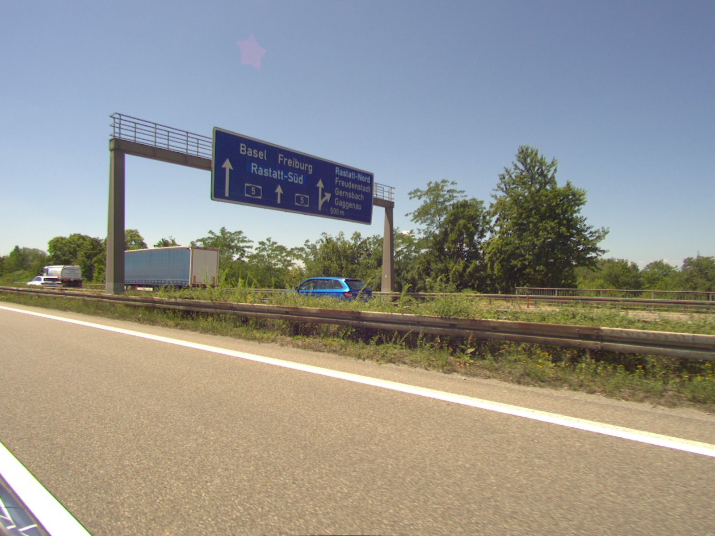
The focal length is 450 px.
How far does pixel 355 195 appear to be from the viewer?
29523mm

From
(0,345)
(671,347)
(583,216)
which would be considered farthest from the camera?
(583,216)

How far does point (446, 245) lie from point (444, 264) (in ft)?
5.66

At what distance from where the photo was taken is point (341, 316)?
8769mm

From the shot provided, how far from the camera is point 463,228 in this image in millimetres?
31716

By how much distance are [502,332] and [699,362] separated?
2346 mm

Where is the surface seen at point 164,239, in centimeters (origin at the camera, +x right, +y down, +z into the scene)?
(-2705, -386, 6183)

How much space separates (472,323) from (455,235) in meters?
25.7

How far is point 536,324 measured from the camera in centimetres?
648

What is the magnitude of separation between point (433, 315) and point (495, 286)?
2487 cm

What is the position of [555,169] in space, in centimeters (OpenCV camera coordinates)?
(1300, -626, 2961)

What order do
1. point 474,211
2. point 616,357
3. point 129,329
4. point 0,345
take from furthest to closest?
point 474,211 → point 129,329 → point 0,345 → point 616,357

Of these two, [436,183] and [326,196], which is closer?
[326,196]

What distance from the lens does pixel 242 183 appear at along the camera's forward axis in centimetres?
2280

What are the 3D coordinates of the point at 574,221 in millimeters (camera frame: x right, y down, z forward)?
(12728, -2652, 26568)

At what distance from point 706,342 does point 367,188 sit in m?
26.0

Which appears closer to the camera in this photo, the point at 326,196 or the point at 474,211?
the point at 326,196

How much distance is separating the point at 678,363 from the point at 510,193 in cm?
2591

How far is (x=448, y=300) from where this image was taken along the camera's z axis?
732cm

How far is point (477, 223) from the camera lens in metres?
32.9

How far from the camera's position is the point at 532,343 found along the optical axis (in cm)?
679

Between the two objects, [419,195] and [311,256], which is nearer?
[419,195]

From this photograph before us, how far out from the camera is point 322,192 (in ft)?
89.4
